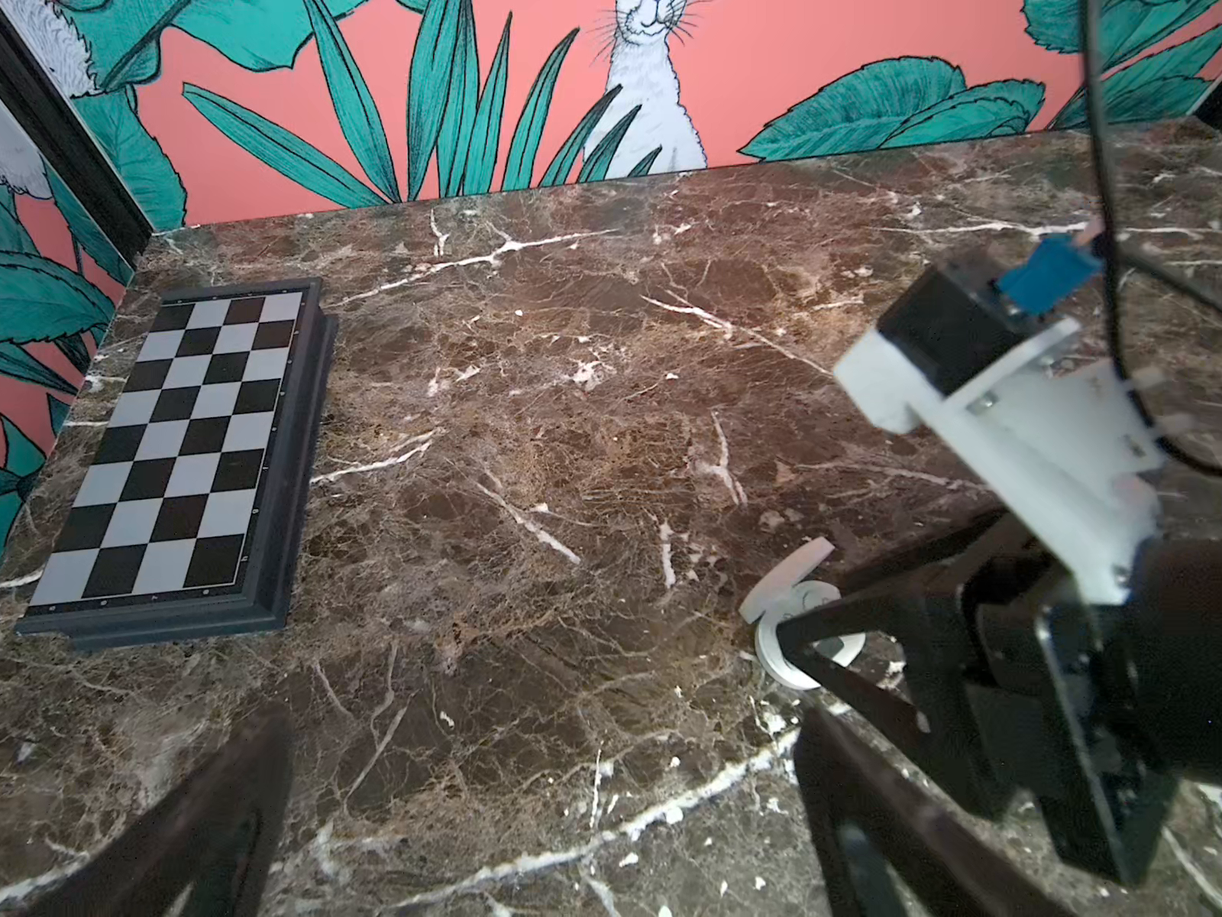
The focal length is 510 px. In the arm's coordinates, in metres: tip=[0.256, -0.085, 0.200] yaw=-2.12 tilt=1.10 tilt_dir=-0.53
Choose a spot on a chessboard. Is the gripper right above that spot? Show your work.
Chessboard: pixel (172, 558)
Spot straight below the gripper: (543, 808)
Gap right in the image ≈ -0.205 m
Gap up in the image ≈ 0.109 m
Image right, in the arm's axes = (cos(yaw), sin(yaw)) = (cos(-2.12), sin(-2.12)) = (-0.522, -0.853)
Image up, in the arm's axes = (-sin(yaw), cos(yaw)) = (0.853, -0.522)
Move = gap right × image right + gap up × image up = -0.205 × (-0.522, -0.853) + 0.109 × (0.853, -0.522) = (0.200, 0.118) m
Goal = tip + move = (0.256, -0.085) + (0.200, 0.118) = (0.456, 0.033) m
Length of the move = √(0.200² + 0.118²) = 0.232 m
Lined up (within 0.02 m)? 0.232 ≥ 0.02, so no
